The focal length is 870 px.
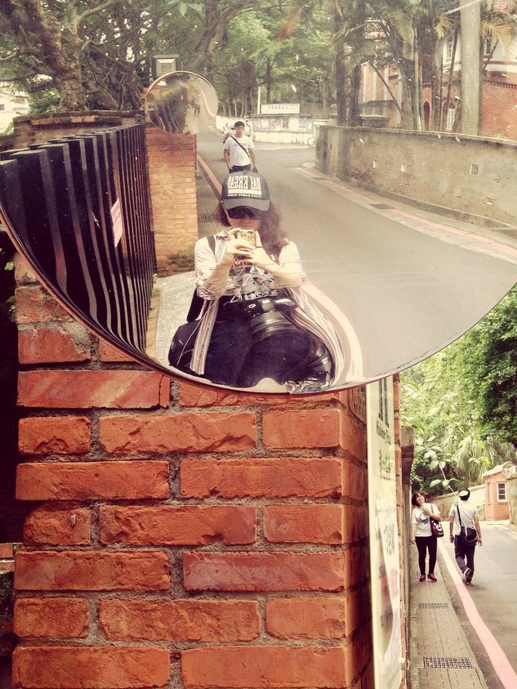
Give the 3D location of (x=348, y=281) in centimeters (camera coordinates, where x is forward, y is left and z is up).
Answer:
(105, -11, 7)

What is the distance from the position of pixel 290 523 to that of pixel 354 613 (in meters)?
0.26

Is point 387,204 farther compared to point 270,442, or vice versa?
point 270,442

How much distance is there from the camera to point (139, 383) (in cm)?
180

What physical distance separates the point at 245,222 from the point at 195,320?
0.46 ft

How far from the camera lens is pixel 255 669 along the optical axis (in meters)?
1.66

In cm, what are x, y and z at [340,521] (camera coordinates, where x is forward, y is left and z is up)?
(171, -16, -35)

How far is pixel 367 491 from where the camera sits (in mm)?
2092

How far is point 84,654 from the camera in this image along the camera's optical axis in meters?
1.71

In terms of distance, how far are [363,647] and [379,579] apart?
0.51ft

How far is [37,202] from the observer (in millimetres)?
1020

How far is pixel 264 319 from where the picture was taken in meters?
1.07

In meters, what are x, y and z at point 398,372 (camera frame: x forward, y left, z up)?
(1.13, -0.18, -0.04)

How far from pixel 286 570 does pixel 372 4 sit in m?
1.09

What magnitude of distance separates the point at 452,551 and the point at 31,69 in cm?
2875

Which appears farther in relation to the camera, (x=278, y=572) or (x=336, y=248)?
(x=278, y=572)

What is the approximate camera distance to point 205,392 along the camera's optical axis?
1.79m

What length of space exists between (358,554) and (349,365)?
3.19 feet

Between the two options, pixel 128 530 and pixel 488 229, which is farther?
pixel 128 530

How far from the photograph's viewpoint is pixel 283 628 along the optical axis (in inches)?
65.9

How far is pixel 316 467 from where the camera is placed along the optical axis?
5.68 ft
